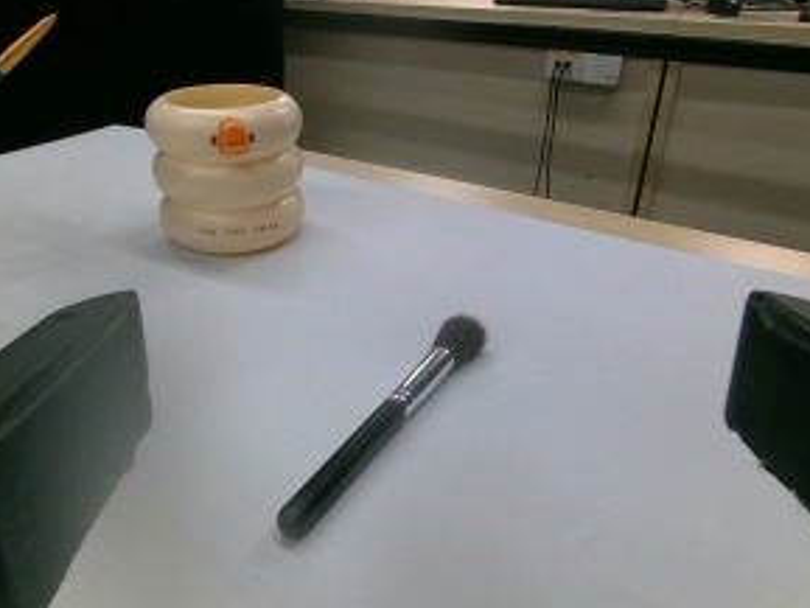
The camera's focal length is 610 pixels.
- estimated width of the cup near (220,127): 97 millimetres
- the cup near (220,127) camera depth: 367 millimetres
